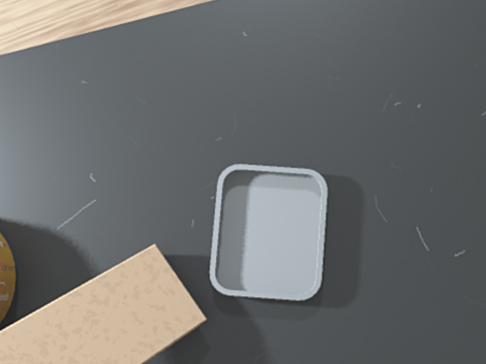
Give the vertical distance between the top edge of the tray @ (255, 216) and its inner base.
Roughly 8 mm
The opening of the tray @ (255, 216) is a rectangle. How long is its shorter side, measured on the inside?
Roughly 58 mm
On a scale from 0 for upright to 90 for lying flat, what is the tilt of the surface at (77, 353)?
Roughly 60°
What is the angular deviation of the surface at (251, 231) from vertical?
Roughly 90°
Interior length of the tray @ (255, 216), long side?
Roughly 70 mm
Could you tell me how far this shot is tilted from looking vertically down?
Roughly 11°
